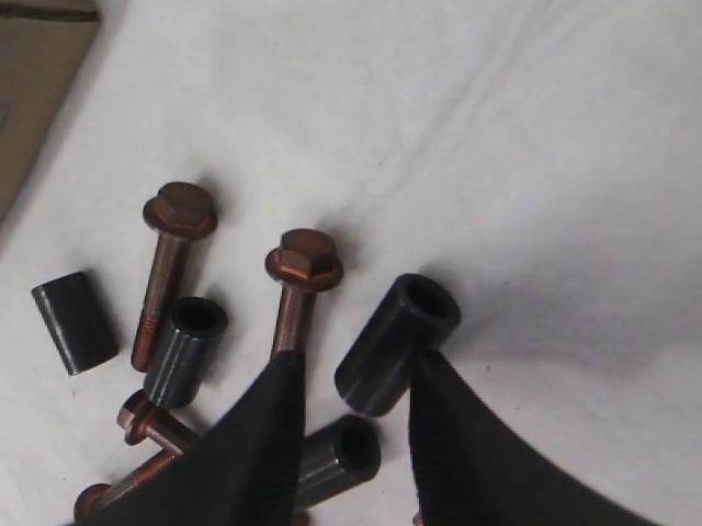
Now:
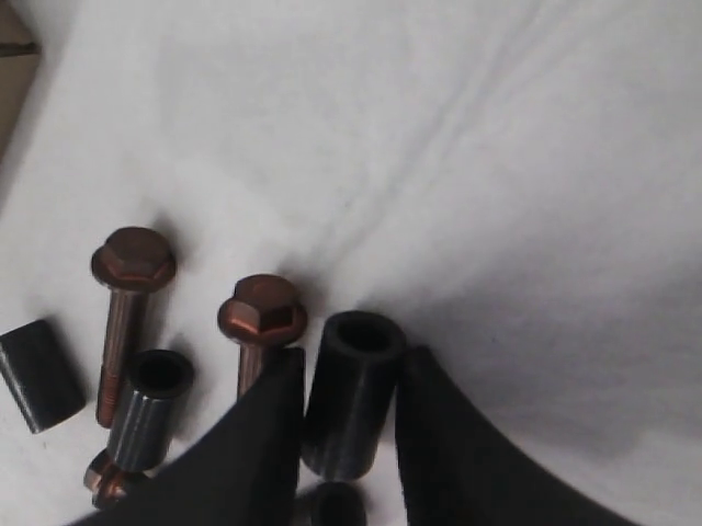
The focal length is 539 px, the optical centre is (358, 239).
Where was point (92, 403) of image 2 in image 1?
[125, 351]
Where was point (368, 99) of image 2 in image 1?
[404, 68]
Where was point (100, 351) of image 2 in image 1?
[139, 299]
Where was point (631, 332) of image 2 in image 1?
[627, 275]
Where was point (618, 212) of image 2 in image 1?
[620, 169]
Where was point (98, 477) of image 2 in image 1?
[131, 415]
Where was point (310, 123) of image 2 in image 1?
[350, 89]
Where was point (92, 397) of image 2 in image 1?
[126, 345]
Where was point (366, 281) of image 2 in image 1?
[393, 233]
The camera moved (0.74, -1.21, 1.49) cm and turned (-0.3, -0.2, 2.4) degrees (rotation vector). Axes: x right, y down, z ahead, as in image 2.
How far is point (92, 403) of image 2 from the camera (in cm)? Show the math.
Match in image 1: (125, 351)
Lens distortion: small
With the camera's turn undone = (125, 351) rotated by (0.3, 0.2, -2.4) degrees = (132, 357)
Parallax in y = 357 − 403 = -46 px
Pixels from centre = 357 − 239 = 118 px
Depth = (focal length × move down − pixels from centre × move ahead) ÷ parallax = (539 × (-1.21) − 118 × 1.49) ÷ (-46) = (-652.19 − 175.82) ÷ (-46) = -828.01 ÷ (-46) = 18.0 cm
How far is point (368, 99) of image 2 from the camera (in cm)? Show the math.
Match in image 1: (404, 68)
Lens distortion: small
With the camera's turn undone = (404, 68) rotated by (0.3, 0.2, -2.4) degrees = (399, 63)
Parallax in y = 63 − 99 = -36 px
Pixels from centre = 63 − 239 = -176 px
Depth = (focal length × move down − pixels from centre × move ahead) ÷ parallax = (539 × (-1.21) − (-176) × 1.49) ÷ (-36) = (-652.19 − (-262.24)) ÷ (-36) = -389.95 ÷ (-36) = 10.8 cm
